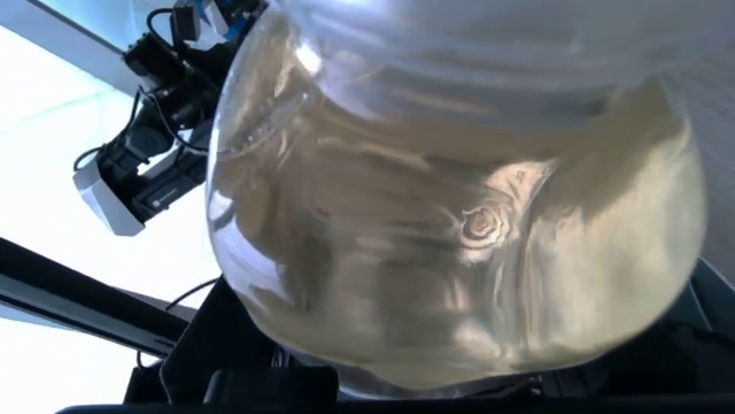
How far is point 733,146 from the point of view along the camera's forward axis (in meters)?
0.295

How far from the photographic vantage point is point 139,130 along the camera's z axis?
49.0 centimetres

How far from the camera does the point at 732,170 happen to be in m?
0.295

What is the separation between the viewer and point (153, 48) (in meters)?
0.448

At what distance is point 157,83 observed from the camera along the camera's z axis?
0.465 meters

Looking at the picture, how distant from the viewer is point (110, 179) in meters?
0.515

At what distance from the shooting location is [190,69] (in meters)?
0.463

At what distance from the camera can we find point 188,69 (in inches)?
18.23
